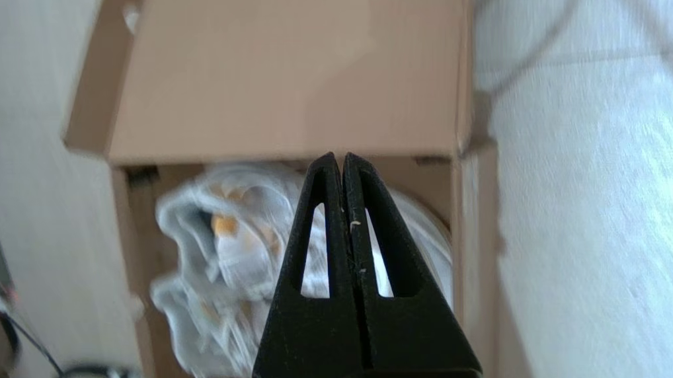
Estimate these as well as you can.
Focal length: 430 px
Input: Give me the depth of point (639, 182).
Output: 313 millimetres
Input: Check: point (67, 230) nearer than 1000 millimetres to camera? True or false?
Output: True
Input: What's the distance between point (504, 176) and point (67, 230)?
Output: 702 millimetres
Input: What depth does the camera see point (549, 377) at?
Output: 368 millimetres
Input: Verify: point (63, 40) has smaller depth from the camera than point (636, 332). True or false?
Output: False
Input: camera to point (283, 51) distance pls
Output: 297 millimetres
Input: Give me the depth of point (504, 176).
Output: 354 millimetres
